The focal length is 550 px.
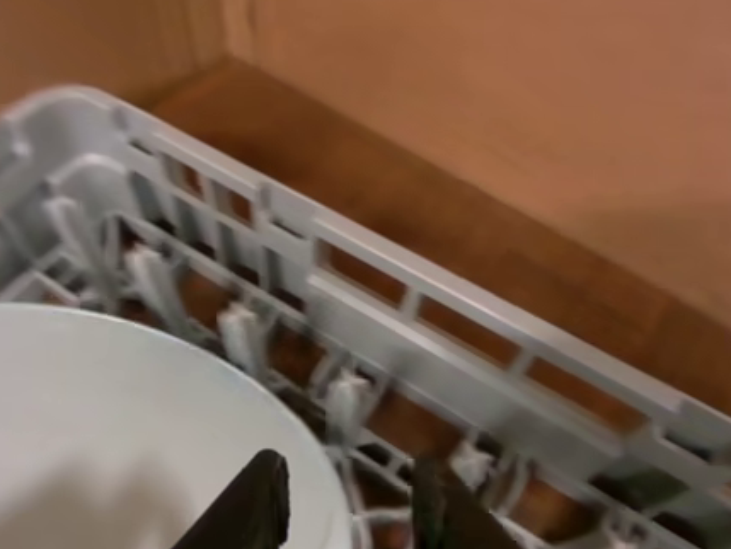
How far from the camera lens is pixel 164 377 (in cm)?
19.6

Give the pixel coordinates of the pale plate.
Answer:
(14, 445)

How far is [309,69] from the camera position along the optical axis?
0.424m

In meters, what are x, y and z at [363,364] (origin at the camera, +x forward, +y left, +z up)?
(0.302, 0.001, -0.049)

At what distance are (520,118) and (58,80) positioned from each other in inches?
11.98

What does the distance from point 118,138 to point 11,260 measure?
0.300 ft

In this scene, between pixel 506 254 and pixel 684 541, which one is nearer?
pixel 684 541

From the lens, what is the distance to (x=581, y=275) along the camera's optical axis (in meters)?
0.362

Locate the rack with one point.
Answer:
(489, 333)

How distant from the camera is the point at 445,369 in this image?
0.858ft

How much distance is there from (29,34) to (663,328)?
1.416ft

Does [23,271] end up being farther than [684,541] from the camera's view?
Yes

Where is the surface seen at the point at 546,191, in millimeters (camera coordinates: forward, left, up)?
(365, -118, 54)

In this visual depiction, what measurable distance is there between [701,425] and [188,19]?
0.419 metres

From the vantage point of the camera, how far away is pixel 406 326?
259 millimetres

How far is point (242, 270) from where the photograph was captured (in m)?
0.321

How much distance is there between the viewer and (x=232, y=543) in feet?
0.203

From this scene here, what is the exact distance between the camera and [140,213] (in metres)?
0.330

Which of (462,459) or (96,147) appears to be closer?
(462,459)
